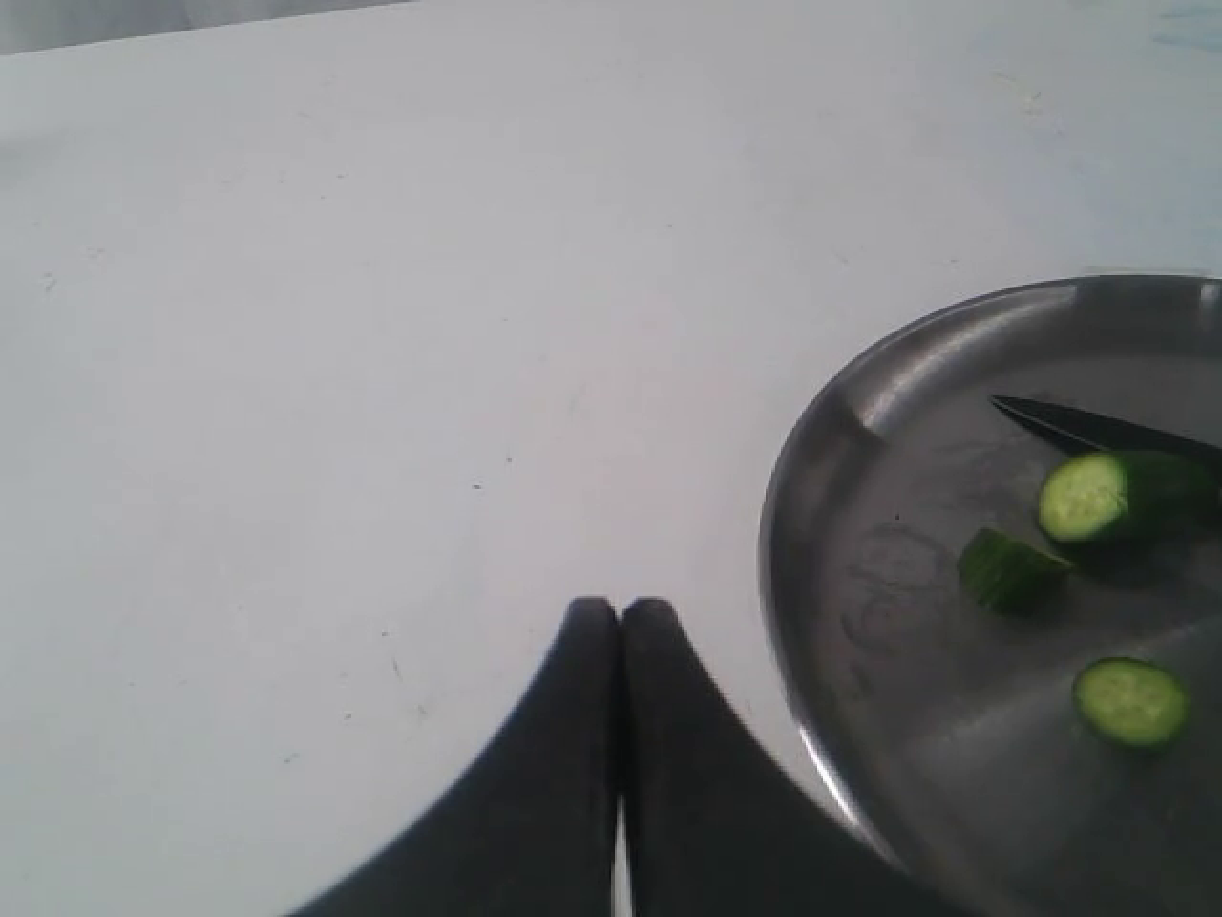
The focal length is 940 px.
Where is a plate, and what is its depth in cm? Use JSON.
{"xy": [957, 755], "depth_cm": 22.6}
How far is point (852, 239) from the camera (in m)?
0.38
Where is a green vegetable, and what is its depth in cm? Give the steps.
Pixel: (1007, 574)
Edges: (996, 608), (1024, 544)
Size in the image = sqrt((1024 - 996)^2 + (608 - 544)^2) = 70 px
Physical size ≈ 1.9 cm
Depth = focal length * physical size / size in the image = 940 * 1.9 / 70 = 25.5 cm
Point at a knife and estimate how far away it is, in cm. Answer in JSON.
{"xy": [1072, 428], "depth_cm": 29.3}
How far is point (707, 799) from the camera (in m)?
0.07
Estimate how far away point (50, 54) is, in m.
0.66
